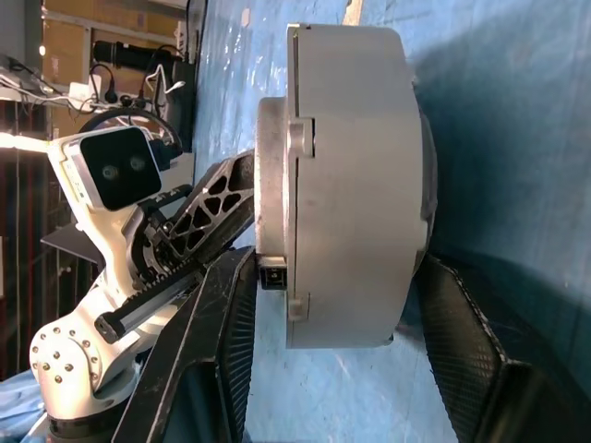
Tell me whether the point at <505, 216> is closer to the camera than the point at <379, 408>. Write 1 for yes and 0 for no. 1
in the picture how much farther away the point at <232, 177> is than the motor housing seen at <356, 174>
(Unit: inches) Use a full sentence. In this image, the point at <232, 177> is behind the motor housing seen at <356, 174> by roughly 3.0 inches.
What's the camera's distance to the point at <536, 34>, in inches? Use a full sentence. Measured from the camera, the point at <536, 34> is 3.1 inches away.
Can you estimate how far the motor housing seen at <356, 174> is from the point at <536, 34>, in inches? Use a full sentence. Measured in 3D, the distance from the point at <536, 34> to the motor housing seen at <356, 174> is 2.1 inches.
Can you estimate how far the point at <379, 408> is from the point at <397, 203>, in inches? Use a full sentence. Measured in 3D, the distance from the point at <397, 203> to the point at <379, 408> is 3.2 inches.
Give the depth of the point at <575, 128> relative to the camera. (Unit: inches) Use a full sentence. The camera is separated from the point at <575, 128> by 2.8 inches.
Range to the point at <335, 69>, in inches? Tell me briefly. The point at <335, 69> is at a depth of 3.3 inches.
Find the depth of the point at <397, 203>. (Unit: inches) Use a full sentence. Seen from the camera, the point at <397, 203> lies at a depth of 2.9 inches.
